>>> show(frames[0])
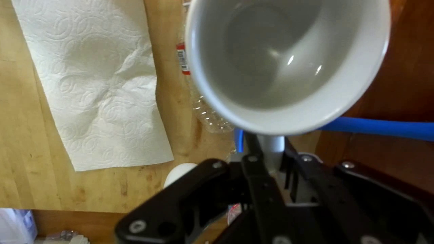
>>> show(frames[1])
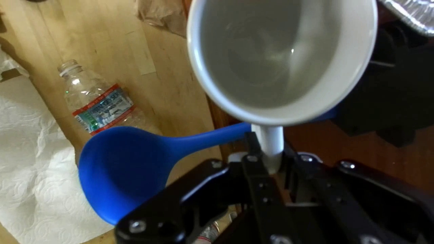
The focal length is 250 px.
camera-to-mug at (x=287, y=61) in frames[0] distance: 180 millimetres
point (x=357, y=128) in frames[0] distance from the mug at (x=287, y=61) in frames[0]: 114 millimetres
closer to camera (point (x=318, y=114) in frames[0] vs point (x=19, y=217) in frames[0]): point (x=318, y=114) in frames[0]
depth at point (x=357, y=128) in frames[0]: 239 millimetres
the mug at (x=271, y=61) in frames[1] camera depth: 184 millimetres
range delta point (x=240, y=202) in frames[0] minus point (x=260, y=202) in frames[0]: 38 millimetres
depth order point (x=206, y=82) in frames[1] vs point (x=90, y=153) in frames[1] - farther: point (x=90, y=153) in frames[1]
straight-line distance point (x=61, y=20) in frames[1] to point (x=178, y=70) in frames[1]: 166 millimetres
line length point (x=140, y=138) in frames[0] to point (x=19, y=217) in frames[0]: 1722 millimetres
